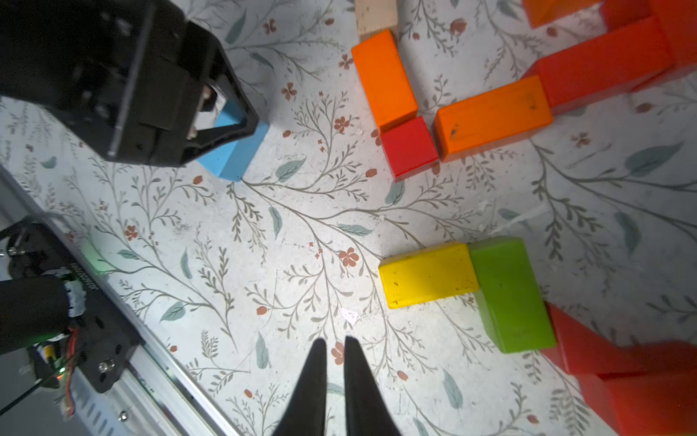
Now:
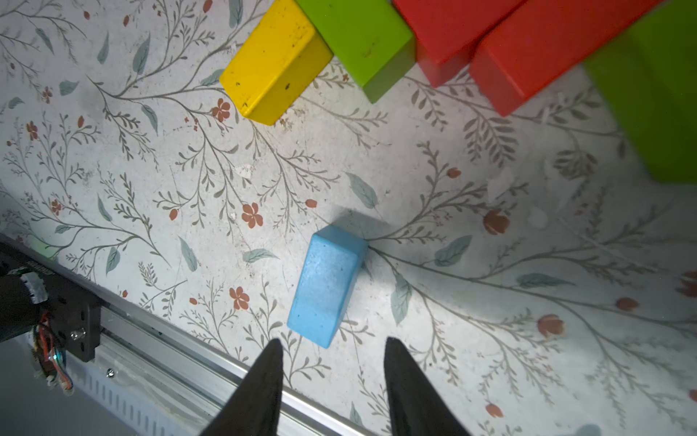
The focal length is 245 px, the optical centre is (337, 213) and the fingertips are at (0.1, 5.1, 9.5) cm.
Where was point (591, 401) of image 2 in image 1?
out of view
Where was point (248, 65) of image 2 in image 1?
[410, 276]
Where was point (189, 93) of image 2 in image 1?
[323, 226]
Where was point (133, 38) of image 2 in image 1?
[287, 151]
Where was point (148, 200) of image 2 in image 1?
[240, 284]
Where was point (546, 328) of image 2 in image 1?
out of view
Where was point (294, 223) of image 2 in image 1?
[380, 383]
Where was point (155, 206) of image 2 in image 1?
[245, 293]
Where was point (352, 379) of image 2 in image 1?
out of view
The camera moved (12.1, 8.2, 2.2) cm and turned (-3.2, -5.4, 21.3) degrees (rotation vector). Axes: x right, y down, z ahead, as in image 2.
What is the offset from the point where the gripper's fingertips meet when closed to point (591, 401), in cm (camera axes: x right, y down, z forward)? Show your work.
Match in image 1: out of view, so can't triangulate
Estimated depth: about 12.5 cm
Right of the camera: about 13.0 cm
Down from the camera: about 9.0 cm
From the fingertips = (right, down, depth) - fingertips = (13.0, 9.0, 12.5) - (0.1, 5.1, 9.5) = (12.9, 3.9, 3.0) cm
Between the fingers? no
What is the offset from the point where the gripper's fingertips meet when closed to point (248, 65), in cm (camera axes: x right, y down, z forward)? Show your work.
Match in image 1: (410, 276)
Lens distortion: small
With the camera's turn undone = (410, 276) rotated by (3.2, 5.4, -21.3) degrees = (451, 228)
Parallax in x = 451 - 248 = 203 px
Pixels from centre = 451 - 337 = 114 px
Depth = (focal length * move right - pixels from centre * move ahead) / parallax = (245 * 12.1 - 114 * 2.2) / 203 = (2964.5 - 250.8) / 203 = 2713.7 / 203 = 13.4 cm
Right of the camera: about -4.8 cm
Down from the camera: about -7.6 cm
From the fingertips = (right, down, depth) - fingertips = (-4.8, -7.6, 13.4) - (0.1, 5.1, 9.5) = (-4.9, -12.7, 3.9) cm
Between the fingers? no
